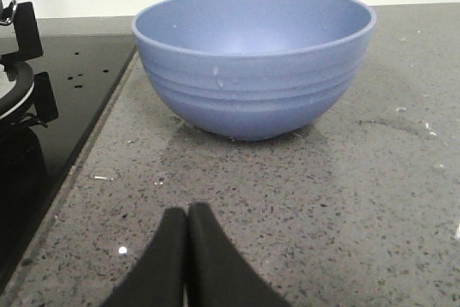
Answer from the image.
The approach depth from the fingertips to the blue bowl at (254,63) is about 10.0 cm.
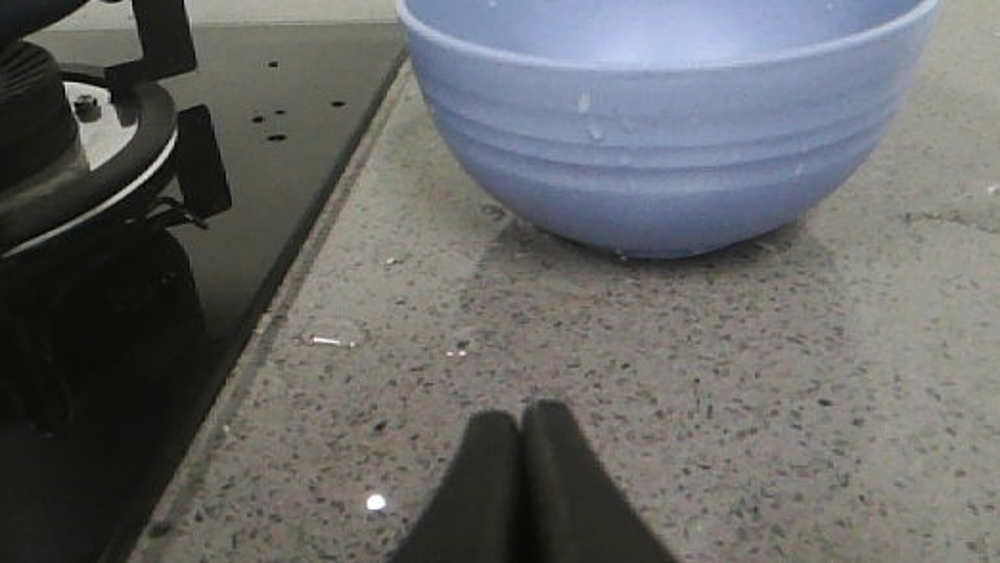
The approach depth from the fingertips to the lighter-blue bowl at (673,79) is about 10.0 cm.
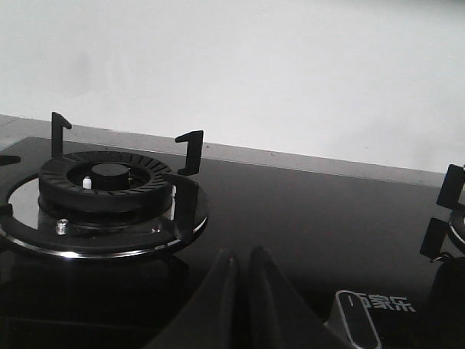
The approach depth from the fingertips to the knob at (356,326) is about 4.8 cm.
